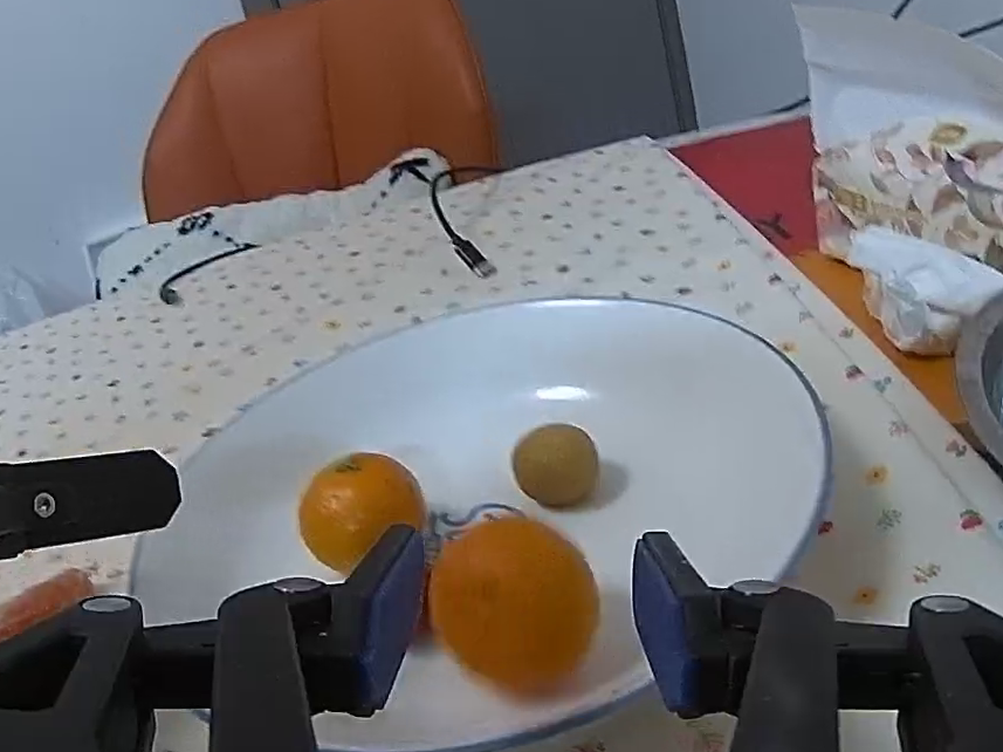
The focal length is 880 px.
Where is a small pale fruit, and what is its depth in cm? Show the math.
Location: (555, 462)
Opposite edges: (512, 466), (598, 466)
Size in the image = 598 - 512 = 86 px
True size ~ 2.7 cm
Distance = focal length * true size / size in the image = 880 * 2.7 / 86 = 27.6 cm
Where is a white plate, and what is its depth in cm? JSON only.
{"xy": [710, 435], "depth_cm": 27.2}
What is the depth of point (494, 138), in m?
0.905
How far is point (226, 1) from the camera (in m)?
1.642
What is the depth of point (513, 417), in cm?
31.9
